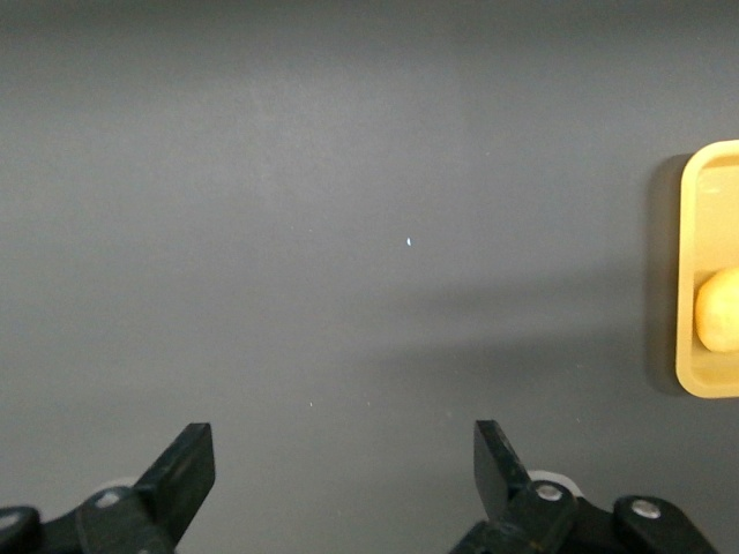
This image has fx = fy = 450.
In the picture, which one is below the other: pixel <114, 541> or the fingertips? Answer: Pixel <114, 541>
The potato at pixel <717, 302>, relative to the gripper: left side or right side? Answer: Right
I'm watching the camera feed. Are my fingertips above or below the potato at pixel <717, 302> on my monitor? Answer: Below
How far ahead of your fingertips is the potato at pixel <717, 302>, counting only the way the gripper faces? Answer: 10.8 inches
